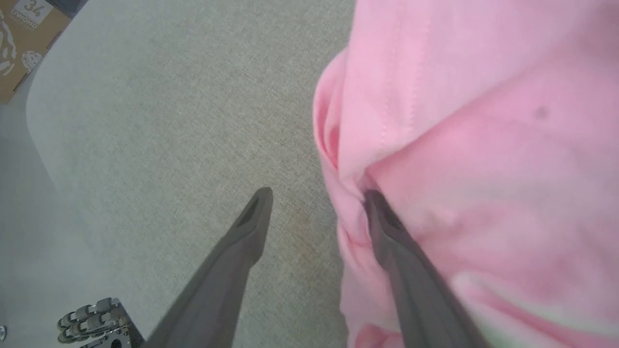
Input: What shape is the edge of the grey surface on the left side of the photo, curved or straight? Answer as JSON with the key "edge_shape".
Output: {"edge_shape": "curved"}
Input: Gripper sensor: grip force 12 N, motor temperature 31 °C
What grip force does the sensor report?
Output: 12 N
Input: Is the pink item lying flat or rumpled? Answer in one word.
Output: Rumpled
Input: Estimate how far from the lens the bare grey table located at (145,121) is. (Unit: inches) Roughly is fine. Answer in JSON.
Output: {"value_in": 8}
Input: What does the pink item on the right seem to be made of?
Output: It seems to be made of soft fabric.
